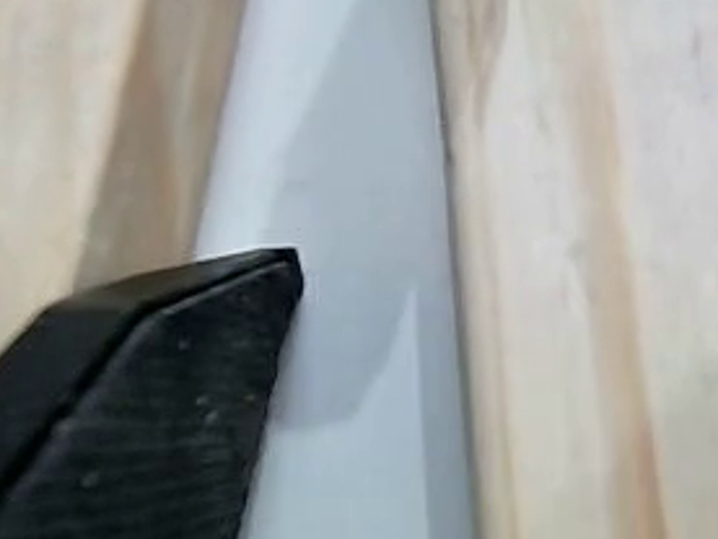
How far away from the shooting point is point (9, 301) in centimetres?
9.0

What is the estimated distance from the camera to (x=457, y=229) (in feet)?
0.273

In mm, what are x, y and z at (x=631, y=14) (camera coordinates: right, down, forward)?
(30, -29, 82)

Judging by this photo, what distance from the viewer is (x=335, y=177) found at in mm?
108

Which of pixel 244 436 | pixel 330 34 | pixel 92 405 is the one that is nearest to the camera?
pixel 92 405

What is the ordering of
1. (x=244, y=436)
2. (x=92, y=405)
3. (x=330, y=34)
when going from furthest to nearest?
(x=330, y=34) → (x=244, y=436) → (x=92, y=405)

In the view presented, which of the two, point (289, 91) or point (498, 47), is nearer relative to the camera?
point (498, 47)

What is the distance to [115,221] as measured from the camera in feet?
0.310

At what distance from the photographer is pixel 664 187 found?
7.6cm

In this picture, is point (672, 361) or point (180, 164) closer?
point (672, 361)

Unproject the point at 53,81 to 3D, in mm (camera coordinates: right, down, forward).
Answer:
(-33, -21, 97)

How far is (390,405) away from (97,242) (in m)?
0.037

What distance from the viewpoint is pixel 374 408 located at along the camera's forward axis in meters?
0.098

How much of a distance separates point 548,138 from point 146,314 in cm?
4.2

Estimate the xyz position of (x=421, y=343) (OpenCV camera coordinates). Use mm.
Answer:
(8, 9, 99)

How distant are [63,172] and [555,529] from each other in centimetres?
6.3

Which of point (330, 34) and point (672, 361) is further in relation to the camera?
point (330, 34)

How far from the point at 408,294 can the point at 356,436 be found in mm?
18

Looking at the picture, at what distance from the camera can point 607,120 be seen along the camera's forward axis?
0.080 meters

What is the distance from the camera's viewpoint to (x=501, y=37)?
86 mm

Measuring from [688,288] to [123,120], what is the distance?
6.4 cm

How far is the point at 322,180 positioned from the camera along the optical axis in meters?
0.108
